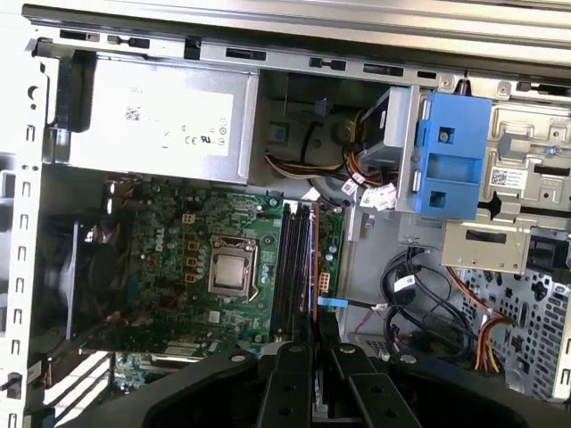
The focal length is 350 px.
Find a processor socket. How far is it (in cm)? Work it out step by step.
Position in the image: (233, 259)
Endpoints: (229, 295), (234, 237)
Span in the image = √((234 - 229)² + (295 - 237)²) = 58 px
Actual span ≈ 6.5 cm
Distance from the camera = focal length · actual span / span in the image = 350 · 6.5 / 58 = 39.2 cm
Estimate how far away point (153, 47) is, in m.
0.233
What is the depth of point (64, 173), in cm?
26.3
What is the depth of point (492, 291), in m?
0.348
